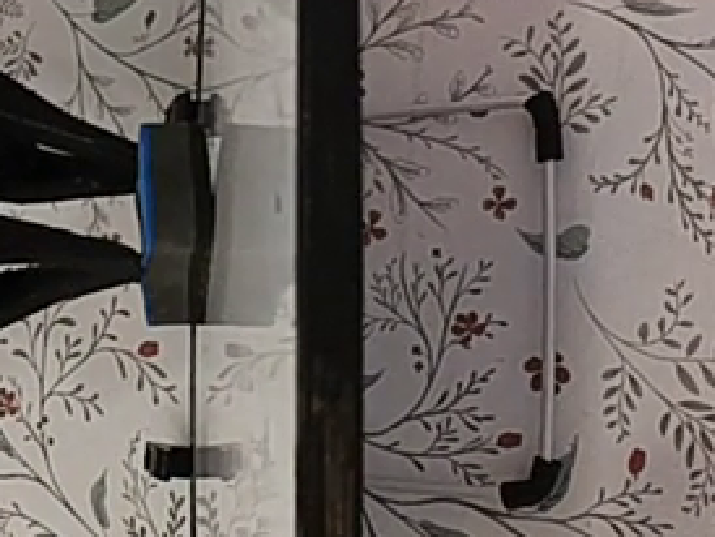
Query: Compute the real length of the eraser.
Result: approx. 62 mm
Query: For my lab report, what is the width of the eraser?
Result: approx. 20 mm
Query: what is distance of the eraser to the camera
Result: approx. 250 mm
